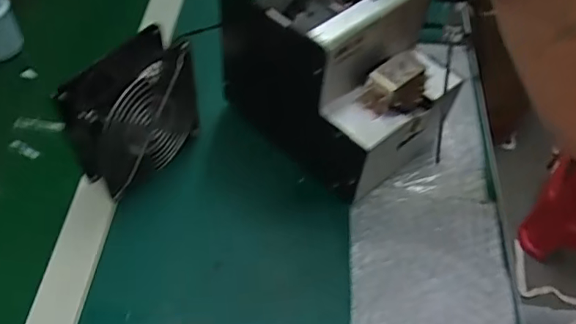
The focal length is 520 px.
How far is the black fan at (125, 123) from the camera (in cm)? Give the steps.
Edge pixels: (66, 137), (191, 52)
Actual size ≈ 13.6 cm
Apparent size = √((191 - 66)² + (137 - 52)²) = 151 px
Distance = focal length · actual size / apparent size = 520 · 13.6 / 151 = 46.8 cm
